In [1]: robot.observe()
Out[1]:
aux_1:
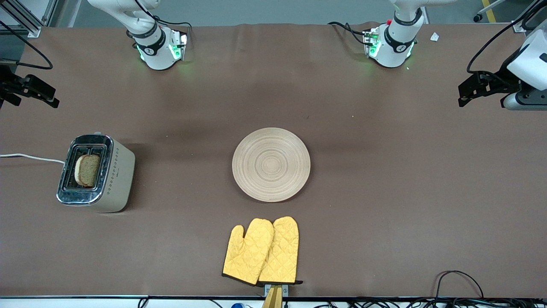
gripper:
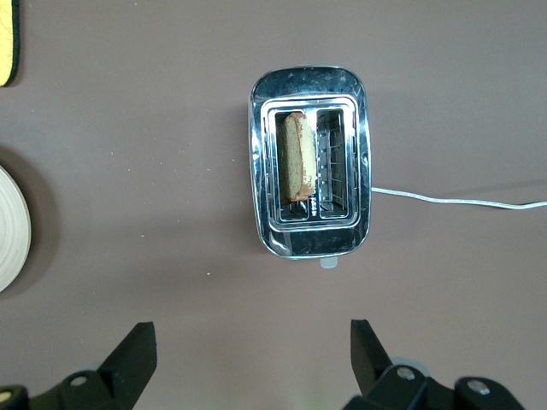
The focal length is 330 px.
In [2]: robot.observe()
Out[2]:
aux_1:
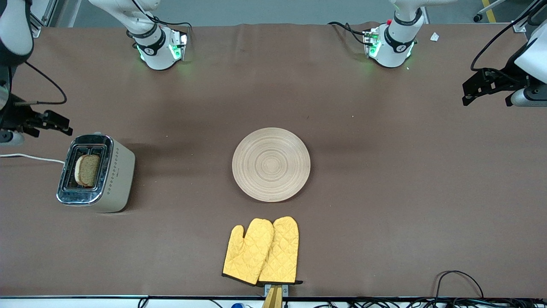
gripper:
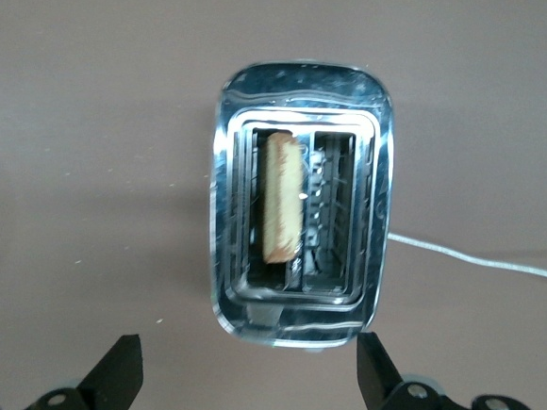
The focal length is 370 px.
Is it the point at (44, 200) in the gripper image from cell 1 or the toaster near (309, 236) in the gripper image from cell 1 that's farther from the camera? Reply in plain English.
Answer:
The more distant is the point at (44, 200) in the gripper image from cell 1.
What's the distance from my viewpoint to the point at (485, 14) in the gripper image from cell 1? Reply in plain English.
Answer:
Close to 574mm.
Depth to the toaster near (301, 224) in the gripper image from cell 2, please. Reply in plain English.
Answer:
I'd estimate 299mm.
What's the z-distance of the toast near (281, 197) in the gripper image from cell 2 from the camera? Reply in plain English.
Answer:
Estimated at 287mm.
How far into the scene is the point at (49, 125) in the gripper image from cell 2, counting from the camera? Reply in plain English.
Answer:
Maybe 487mm.
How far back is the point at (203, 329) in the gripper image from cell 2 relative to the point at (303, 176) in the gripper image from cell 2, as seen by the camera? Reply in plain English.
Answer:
by 202mm
